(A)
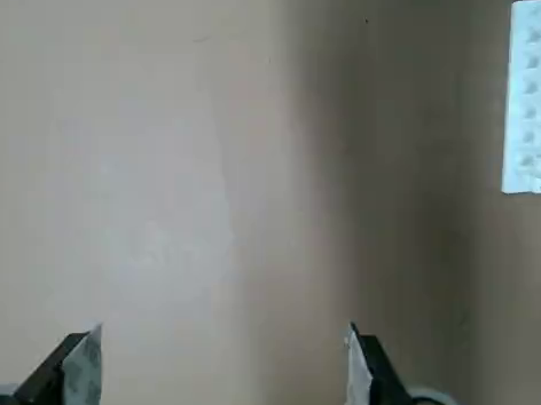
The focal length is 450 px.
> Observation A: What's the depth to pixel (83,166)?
approximately 0.525 m
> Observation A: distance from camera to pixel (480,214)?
approximately 0.565 m
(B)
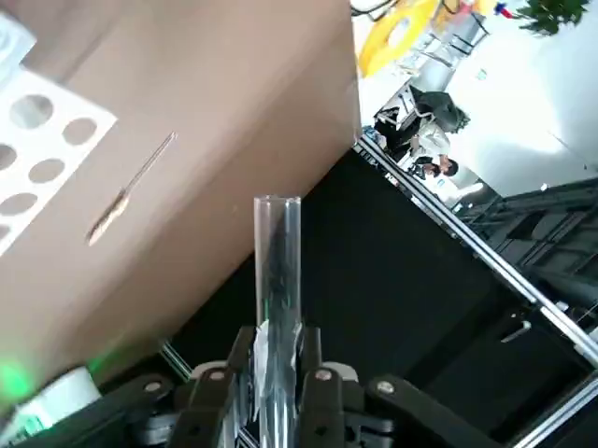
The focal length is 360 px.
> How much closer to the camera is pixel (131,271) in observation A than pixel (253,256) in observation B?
0.879 m
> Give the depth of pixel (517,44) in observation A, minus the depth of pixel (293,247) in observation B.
0.373 m
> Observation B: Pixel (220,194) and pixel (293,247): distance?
approximately 0.624 m
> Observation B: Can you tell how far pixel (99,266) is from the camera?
approximately 0.571 m
